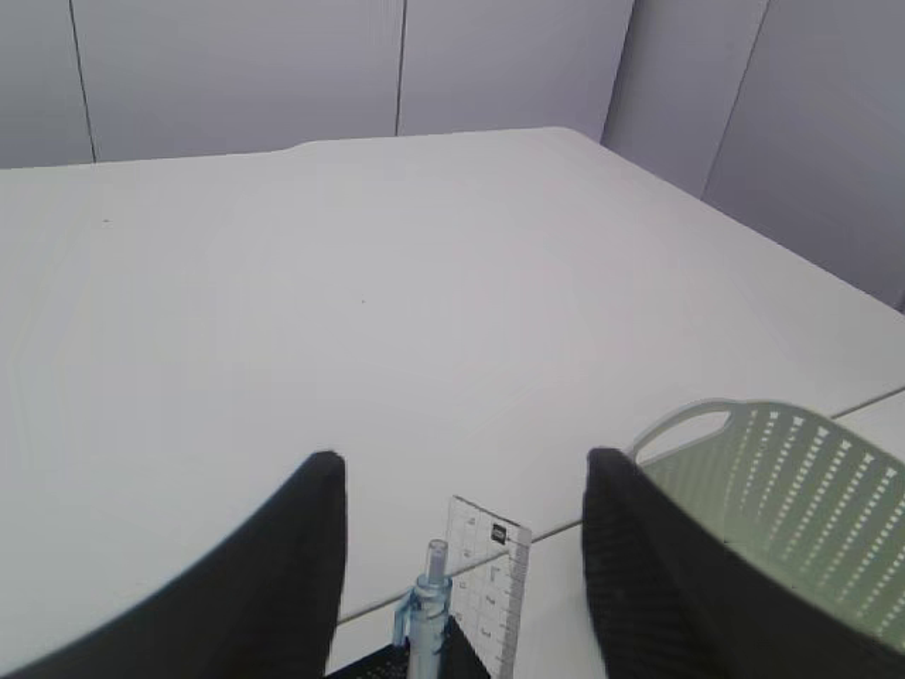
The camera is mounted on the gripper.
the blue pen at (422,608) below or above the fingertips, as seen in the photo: below
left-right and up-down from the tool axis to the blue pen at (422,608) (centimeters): 1.2 to the left, then 7.7 down
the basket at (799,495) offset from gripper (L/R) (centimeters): 18.4 to the right
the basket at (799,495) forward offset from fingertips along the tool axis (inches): 8.7
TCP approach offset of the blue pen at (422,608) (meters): 0.055
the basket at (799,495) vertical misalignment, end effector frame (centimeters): 15.6 down
